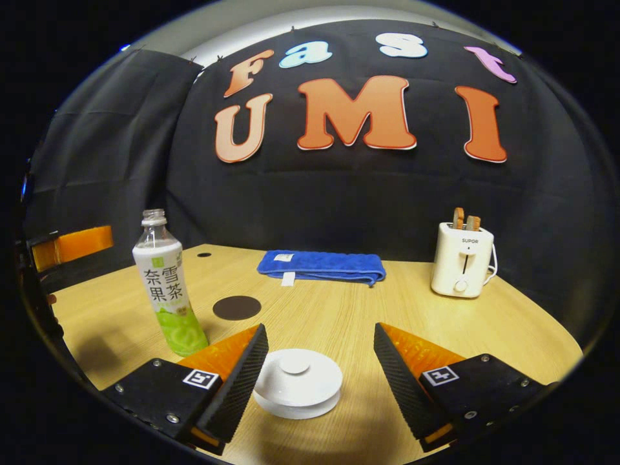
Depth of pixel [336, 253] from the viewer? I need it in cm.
68.5 cm.
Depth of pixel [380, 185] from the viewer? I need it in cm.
62.2 cm.
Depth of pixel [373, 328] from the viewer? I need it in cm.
31.1 cm.
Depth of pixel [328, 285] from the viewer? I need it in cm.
51.4 cm.
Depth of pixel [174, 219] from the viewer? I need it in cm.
87.8 cm.
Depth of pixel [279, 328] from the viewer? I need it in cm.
31.5 cm.
